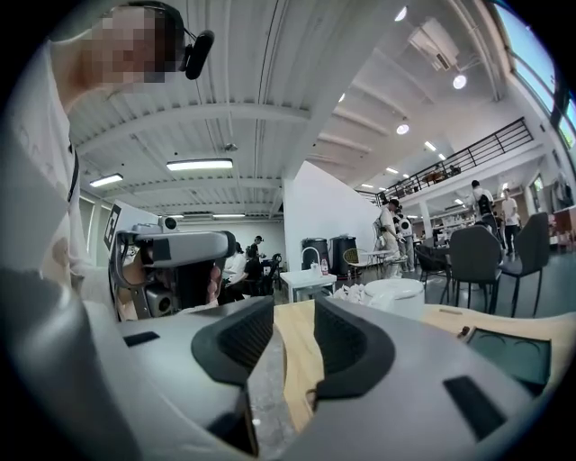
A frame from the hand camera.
Tell me the distance from the camera to the spot at pixel (294, 248). Round it.
The spot at pixel (294, 248) lies at roughly 2.9 metres from the camera.
Roughly how far is the spot at pixel (292, 154) from the spot at pixel (239, 231) in the actual scene? Round it.
As the crow flies, the spot at pixel (292, 154) to the spot at pixel (239, 231) is 3.6 metres.
How far is the spot at pixel (272, 117) from me, looking through this camera? Round it.
Along the camera's viewing axis, the spot at pixel (272, 117) is 1.4 metres out.
Give me the difference in range between the spot at pixel (345, 221) and the spot at pixel (312, 288), the first being farther. Round it.
The spot at pixel (345, 221) is more remote from the camera than the spot at pixel (312, 288) by 2.3 metres.
Tell me the distance from the viewpoint to the spot at pixel (292, 154). Round it.
From where the picture was taken, the spot at pixel (292, 154) is about 2.2 metres away.
Report the depth value at the spot at pixel (239, 231). Round it.
The estimated depth of the spot at pixel (239, 231) from the camera is 4.9 metres.
